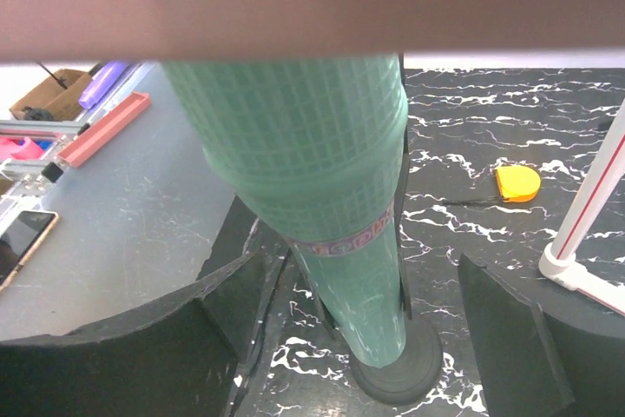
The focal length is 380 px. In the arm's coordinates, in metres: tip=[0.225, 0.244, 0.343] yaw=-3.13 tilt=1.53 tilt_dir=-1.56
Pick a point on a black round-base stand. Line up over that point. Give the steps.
Black round-base stand: at (397, 384)
Spot straight below the gripper: (391, 412)
Gap right in the image ≈ 0.007 m
Gap up in the image ≈ 0.028 m
Image right, in the arm's axes = (cos(yaw), sin(yaw)) = (cos(-3.13), sin(-3.13)) = (-1.000, -0.012)
Image up, in the arm's axes = (-sin(yaw), cos(yaw)) = (0.012, -1.000)
Move = gap right · image right + gap up · image up = 0.007 · (-1.000, -0.012) + 0.028 · (0.012, -1.000) = (-0.007, -0.028) m
Target = tip + move = (0.225, 0.244) + (-0.007, -0.028) = (0.218, 0.216) m
Distance to move = √((-0.007)² + (-0.028)²) = 0.029 m
Lined up to begin with (within 0.02 m)? 0.029 ≥ 0.02, so no
